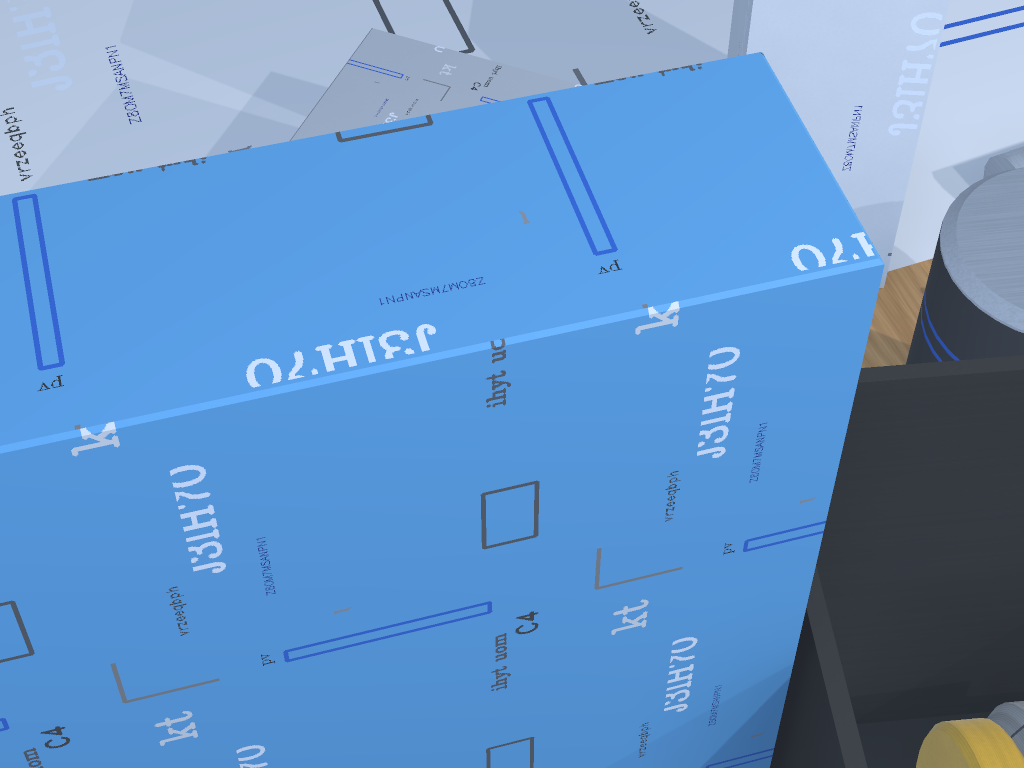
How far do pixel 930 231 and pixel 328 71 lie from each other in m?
0.26

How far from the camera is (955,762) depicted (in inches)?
18.65

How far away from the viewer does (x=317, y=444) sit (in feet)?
0.93

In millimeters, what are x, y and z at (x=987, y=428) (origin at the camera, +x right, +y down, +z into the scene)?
(118, 11, 449)

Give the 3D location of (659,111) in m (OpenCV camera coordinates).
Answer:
(0.025, -0.047, 0.312)

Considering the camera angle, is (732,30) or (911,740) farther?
(732,30)

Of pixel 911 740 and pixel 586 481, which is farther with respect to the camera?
pixel 911 740

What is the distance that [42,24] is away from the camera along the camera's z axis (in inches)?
30.77

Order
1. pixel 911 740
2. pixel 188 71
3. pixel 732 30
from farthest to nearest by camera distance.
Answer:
pixel 188 71 → pixel 732 30 → pixel 911 740

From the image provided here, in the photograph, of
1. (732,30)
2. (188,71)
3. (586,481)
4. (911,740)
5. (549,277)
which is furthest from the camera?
(188,71)

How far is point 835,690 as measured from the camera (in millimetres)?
376

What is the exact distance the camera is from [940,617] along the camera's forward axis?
0.52m

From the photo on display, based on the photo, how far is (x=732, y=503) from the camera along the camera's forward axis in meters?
0.33

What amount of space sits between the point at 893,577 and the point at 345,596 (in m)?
0.22

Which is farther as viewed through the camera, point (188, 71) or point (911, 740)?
point (188, 71)

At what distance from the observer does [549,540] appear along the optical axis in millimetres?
323

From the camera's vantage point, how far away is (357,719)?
1.151 feet

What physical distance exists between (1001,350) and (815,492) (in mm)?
221

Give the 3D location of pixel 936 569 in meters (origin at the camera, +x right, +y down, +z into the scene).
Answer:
(0.116, 0.051, 0.496)

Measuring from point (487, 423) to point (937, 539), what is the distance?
22.8 cm

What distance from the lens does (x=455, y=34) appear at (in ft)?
2.55

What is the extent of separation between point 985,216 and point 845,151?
0.09 metres

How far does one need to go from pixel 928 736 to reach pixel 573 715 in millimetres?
162
